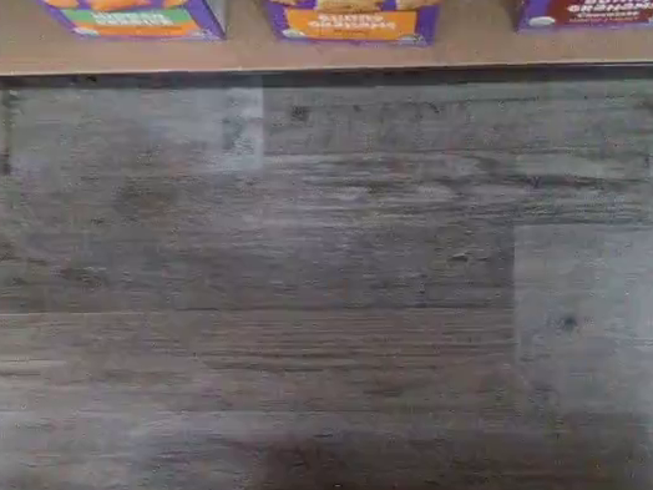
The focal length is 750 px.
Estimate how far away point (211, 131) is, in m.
0.764
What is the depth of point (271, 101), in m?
0.759
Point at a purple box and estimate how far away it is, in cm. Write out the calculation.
Position in the image: (364, 21)
Endpoints: (272, 23), (436, 23)
Apparent span = 436 − 272 = 164 px
Real span ≈ 13.7 cm
Distance from the camera = focal length × real span ÷ apparent span = 750 × 13.7 ÷ 164 = 62.7 cm
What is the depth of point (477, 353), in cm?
74.1
